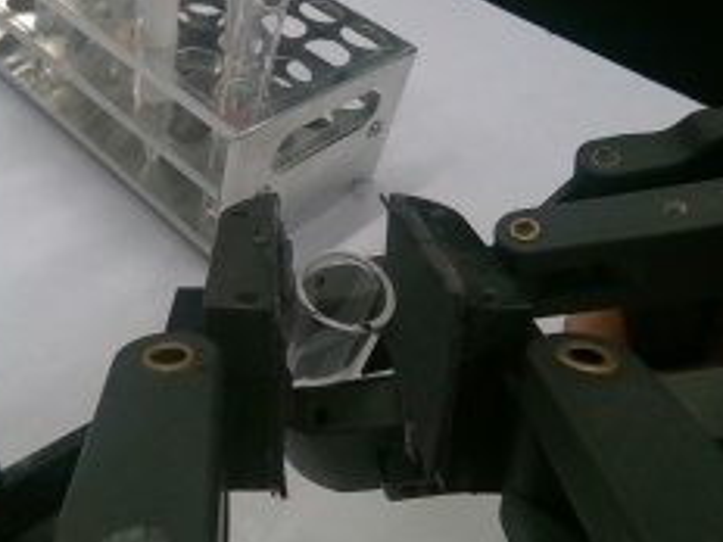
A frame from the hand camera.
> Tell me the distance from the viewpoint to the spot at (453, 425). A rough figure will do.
9 centimeters.
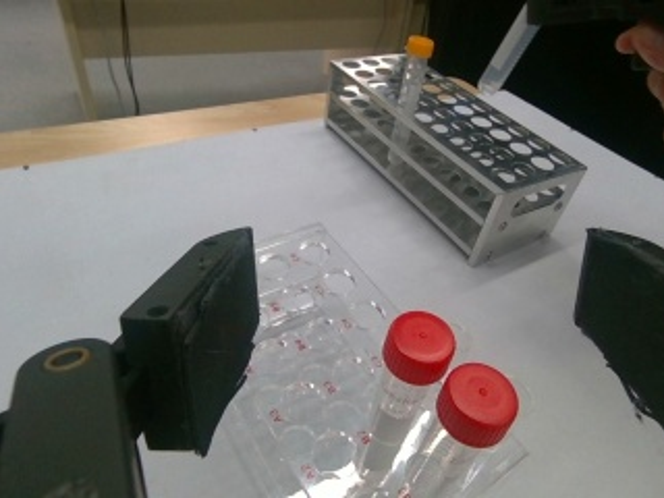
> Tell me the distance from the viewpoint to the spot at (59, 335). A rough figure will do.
27 centimeters.
